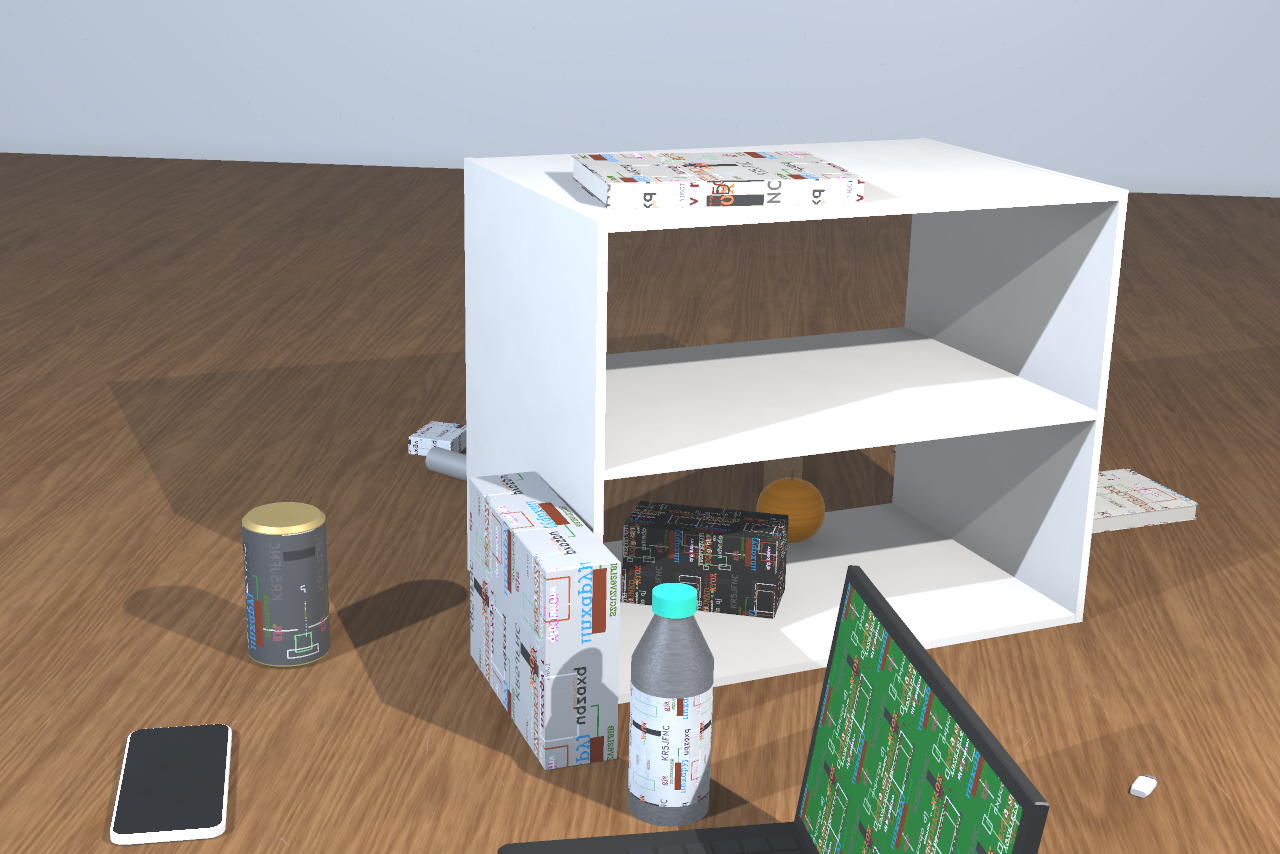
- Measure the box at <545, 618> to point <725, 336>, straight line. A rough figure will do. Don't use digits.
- Four feet
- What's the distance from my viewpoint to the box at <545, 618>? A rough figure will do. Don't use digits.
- Four feet
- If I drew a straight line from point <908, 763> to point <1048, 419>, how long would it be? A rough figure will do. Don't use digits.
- Two feet
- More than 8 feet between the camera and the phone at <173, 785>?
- No
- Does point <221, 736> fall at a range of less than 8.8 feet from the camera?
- Yes
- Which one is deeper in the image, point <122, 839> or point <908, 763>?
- Point <122, 839>
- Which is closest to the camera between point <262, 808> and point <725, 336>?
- Point <262, 808>
